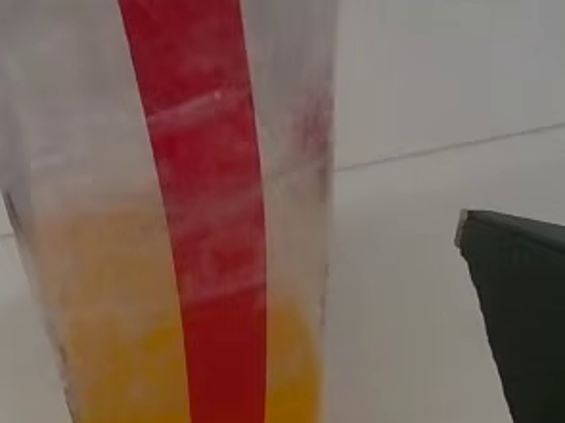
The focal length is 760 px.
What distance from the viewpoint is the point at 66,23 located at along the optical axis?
0.079m

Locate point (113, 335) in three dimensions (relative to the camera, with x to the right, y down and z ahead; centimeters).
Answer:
(-2.3, 1.7, 10.2)

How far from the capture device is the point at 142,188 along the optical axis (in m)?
0.091

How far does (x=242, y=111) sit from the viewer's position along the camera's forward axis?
0.089 m

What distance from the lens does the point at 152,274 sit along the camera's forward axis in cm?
9.8

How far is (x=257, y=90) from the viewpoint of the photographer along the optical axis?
88mm

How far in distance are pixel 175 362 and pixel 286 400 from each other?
2.1cm

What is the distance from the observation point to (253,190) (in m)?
0.095

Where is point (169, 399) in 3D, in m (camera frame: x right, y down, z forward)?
(-0.017, 0.028, 0.111)

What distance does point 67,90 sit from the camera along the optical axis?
0.083 meters

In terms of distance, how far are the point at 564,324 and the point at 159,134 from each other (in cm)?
4.8

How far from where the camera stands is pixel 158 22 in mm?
80

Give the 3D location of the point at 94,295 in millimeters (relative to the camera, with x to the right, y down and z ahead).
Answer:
(-25, 11, 98)

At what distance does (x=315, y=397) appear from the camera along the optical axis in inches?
4.87
